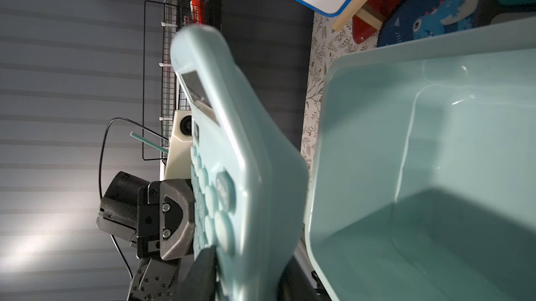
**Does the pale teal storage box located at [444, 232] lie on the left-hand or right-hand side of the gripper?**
right

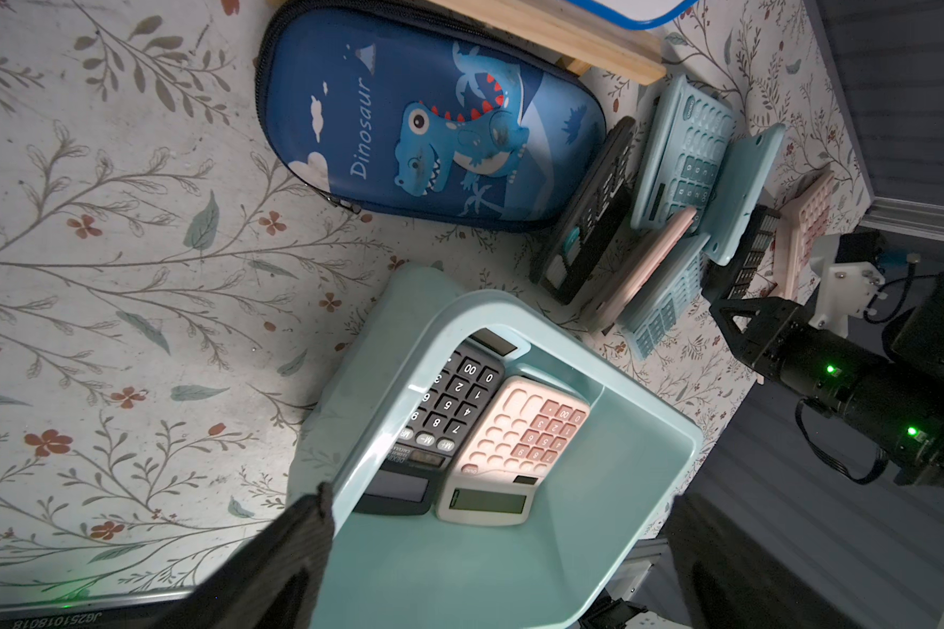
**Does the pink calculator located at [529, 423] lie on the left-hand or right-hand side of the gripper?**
right

